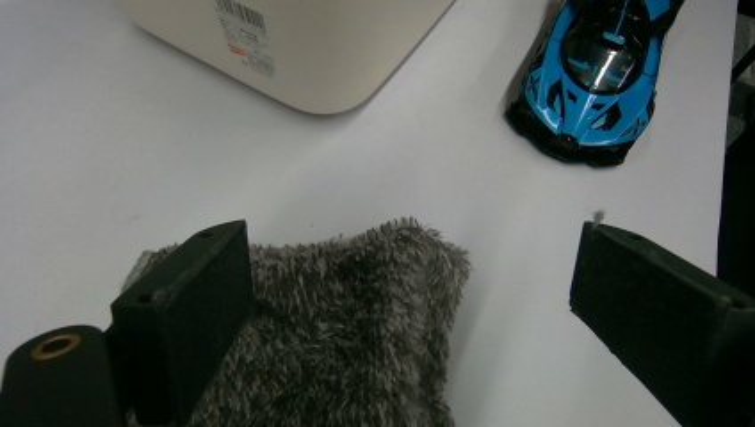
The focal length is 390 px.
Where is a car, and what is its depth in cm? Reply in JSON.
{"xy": [581, 111], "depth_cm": 19.9}
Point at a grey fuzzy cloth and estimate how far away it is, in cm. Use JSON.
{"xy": [337, 358], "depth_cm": 12.2}
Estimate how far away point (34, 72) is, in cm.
21.6
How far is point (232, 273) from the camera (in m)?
0.081
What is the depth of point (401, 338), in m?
0.110
